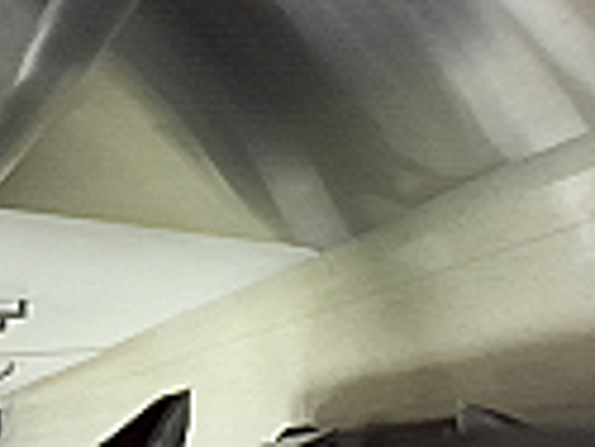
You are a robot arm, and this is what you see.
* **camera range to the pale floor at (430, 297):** 83.2 centimetres
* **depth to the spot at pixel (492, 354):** 76.0 centimetres
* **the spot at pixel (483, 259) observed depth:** 79.0 centimetres
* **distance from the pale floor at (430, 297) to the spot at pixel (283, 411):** 44.5 centimetres
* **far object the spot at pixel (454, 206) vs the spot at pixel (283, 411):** The spot at pixel (283, 411)
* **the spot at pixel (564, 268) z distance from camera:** 72.1 centimetres
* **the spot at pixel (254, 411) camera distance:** 106.0 centimetres
